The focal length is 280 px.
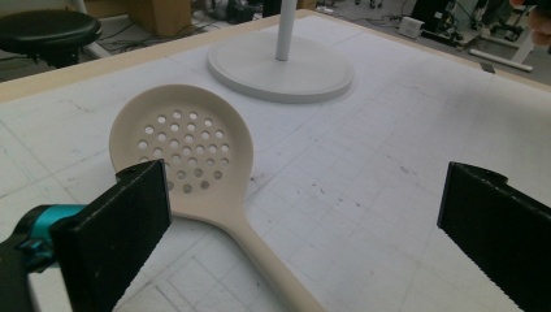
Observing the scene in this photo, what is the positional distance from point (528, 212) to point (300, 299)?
0.14 m

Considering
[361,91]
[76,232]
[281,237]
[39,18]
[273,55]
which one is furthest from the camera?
[39,18]

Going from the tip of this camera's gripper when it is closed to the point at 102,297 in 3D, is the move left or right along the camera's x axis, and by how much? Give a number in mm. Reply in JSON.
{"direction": "left", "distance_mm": 46}

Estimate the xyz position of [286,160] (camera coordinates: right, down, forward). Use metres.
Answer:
(0.010, 0.004, 0.262)

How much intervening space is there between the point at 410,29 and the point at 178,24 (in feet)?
6.92

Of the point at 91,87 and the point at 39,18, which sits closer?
the point at 91,87

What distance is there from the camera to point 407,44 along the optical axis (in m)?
0.57

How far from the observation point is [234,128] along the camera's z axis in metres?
0.23

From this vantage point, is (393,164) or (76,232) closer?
(76,232)

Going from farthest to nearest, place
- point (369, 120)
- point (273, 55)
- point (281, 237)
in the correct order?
point (273, 55) → point (369, 120) → point (281, 237)

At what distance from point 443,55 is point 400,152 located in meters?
0.39

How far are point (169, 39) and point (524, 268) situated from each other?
7.515 feet

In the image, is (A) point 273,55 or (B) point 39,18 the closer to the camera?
(A) point 273,55

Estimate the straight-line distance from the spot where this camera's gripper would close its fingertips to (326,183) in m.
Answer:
0.14

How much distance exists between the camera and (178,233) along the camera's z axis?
193 mm

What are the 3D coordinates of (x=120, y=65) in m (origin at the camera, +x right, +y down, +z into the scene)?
(-0.202, -0.117, 0.364)

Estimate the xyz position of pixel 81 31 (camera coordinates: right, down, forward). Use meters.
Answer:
(-0.648, -0.414, 0.932)

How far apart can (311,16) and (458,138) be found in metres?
0.46

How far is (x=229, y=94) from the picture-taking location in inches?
13.34

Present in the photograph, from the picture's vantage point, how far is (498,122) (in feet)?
1.21

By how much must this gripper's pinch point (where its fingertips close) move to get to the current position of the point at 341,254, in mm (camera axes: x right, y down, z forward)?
(36, 61, 82)

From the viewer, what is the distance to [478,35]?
2822 mm

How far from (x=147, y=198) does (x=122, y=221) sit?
0.039 feet

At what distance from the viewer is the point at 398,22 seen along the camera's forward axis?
10.064ft

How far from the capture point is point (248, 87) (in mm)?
335

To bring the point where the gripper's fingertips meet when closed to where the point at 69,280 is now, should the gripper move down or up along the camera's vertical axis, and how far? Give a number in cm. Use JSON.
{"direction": "down", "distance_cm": 1.7}

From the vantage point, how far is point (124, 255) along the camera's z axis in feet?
0.22
